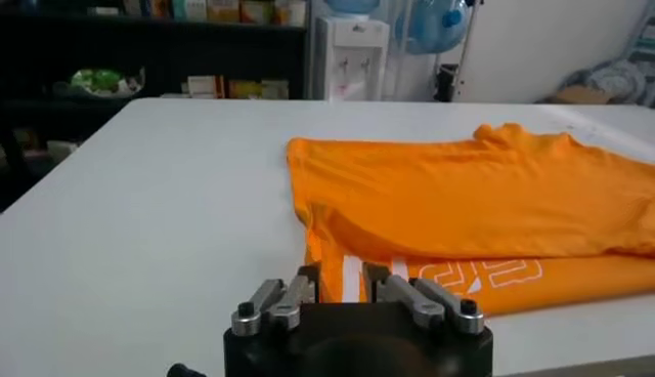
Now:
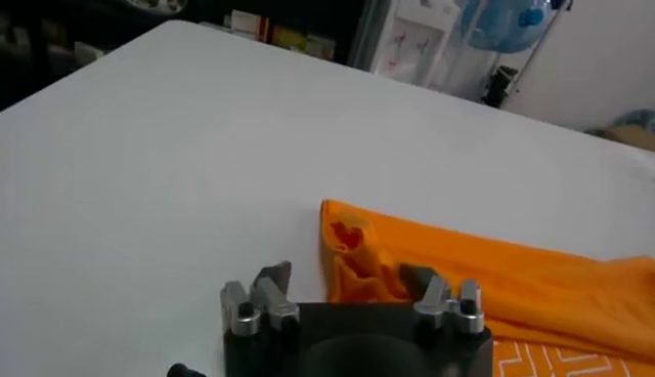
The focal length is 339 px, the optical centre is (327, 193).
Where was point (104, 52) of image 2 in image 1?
[77, 144]
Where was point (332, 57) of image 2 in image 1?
[287, 96]
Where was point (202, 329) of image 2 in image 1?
[211, 313]
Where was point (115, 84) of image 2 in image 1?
[102, 162]
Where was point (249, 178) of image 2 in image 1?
[226, 206]
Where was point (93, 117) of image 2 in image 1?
[91, 191]
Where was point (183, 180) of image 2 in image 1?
[175, 219]
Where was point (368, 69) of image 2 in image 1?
[323, 97]
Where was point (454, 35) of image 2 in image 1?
[392, 48]
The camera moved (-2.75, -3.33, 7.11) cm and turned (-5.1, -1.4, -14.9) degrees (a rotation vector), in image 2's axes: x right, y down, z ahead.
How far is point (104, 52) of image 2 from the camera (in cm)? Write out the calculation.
Match in image 1: (77, 144)
Lens distortion: small
Without the rotation = (77, 144) rotated by (5.1, 1.4, 14.9) degrees = (108, 52)
Disparity in x = 108 − 104 = 4 px, too small to triangulate
Depth by eye ≈ 158.2 cm
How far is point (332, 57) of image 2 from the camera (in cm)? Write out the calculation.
Match in image 1: (287, 96)
Lens distortion: small
Without the rotation = (287, 96) rotated by (5.1, 1.4, 14.9) degrees = (325, 57)
Disparity in x = 325 − 332 = -7 px, too small to triangulate
Depth by eye ≈ 169.2 cm
